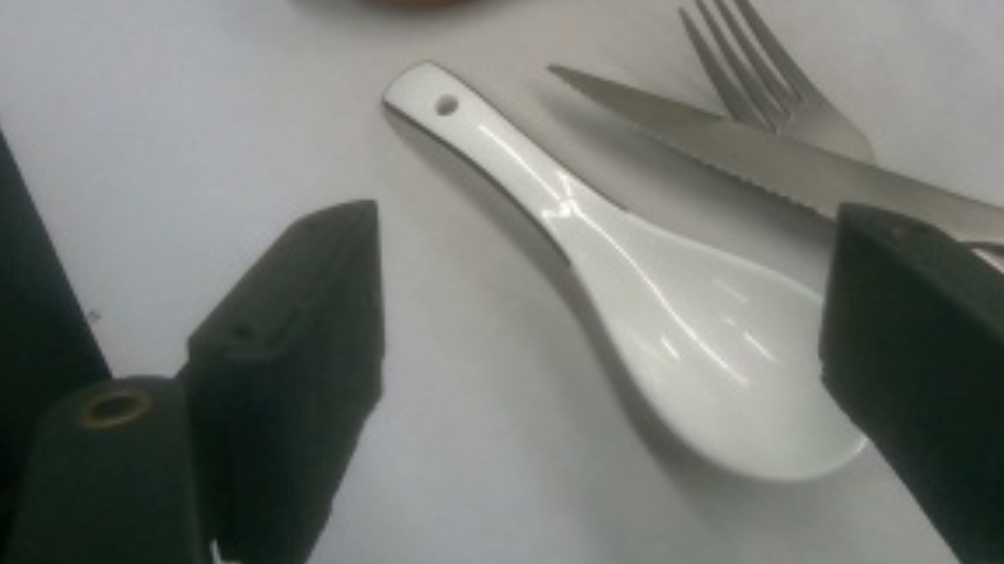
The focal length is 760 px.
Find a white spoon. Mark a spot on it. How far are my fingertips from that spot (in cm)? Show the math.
Where the fingertips would meet: at (594, 244), depth ≈ 11.2 cm
White spoon: at (708, 317), depth ≈ 16.5 cm
Ahead = object depth − fingertip depth = 16.5 − 11.2 = 5.3 cm
Right of the fingertips ≈ 2.9 cm
Down from the fingertips ≈ 1.9 cm
Total distance = √(ahead² + right² + down²) = √(5.3² + 2.9² + 1.9²) = 6.3 cm
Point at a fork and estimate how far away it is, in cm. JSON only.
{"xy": [767, 92], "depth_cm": 18.9}
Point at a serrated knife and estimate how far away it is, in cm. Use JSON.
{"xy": [788, 169], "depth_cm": 17.7}
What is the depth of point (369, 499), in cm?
16.2
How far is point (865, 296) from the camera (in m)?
0.090
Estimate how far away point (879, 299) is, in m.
0.087
